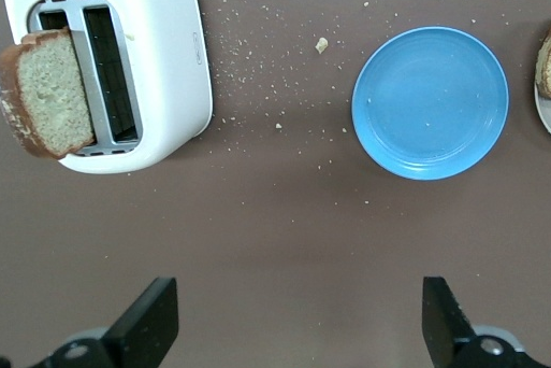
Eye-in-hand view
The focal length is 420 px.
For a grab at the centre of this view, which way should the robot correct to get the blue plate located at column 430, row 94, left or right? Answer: right
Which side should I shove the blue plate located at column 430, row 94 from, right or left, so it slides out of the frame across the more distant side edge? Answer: right
